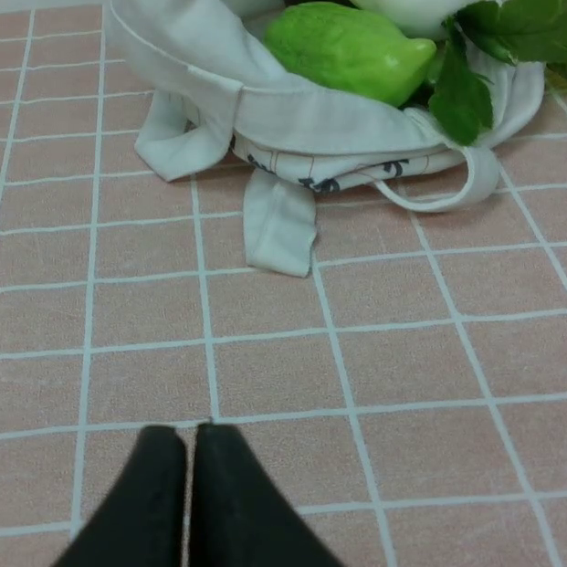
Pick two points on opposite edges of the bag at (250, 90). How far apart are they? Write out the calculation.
Physical span: about 17.7 cm
Opposite edges: (105, 16), (471, 204)
Span in pixels = sqrt((471 - 105)^2 + (204 - 16)^2) = 411 px
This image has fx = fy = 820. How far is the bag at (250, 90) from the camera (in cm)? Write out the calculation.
Depth = focal length * physical span / span in pixels = 820 * 17.7 / 411 = 35.3 cm
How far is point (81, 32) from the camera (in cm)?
52.5
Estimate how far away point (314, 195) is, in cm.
38.0
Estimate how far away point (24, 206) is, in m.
0.39
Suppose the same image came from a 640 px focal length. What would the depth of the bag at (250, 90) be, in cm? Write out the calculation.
Depth = focal length * physical span / span in pixels = 640 * 17.7 / 411 = 27.6 cm
